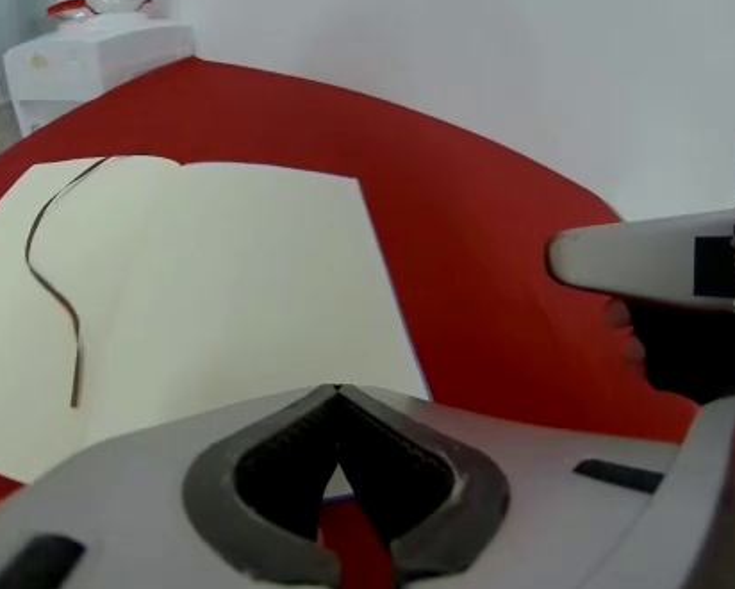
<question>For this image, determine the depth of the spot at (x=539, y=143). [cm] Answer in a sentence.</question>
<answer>The spot at (x=539, y=143) sits 53.9 centimeters from the camera.</answer>
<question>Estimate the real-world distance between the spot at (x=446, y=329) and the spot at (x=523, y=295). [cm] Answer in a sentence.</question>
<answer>The vector from the spot at (x=446, y=329) to the spot at (x=523, y=295) has a length of 10.1 centimeters.</answer>
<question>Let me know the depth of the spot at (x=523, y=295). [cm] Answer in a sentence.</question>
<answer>Relative to the camera, the spot at (x=523, y=295) sits at a depth of 22.4 centimeters.</answer>
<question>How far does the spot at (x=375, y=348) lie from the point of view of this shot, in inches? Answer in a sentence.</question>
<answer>Relative to the camera, the spot at (x=375, y=348) sits at a depth of 5.8 inches.</answer>
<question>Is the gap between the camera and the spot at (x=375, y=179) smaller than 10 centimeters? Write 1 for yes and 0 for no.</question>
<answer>0</answer>
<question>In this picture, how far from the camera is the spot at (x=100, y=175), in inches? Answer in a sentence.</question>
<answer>The distance from the camera to the spot at (x=100, y=175) is 5.0 inches.</answer>
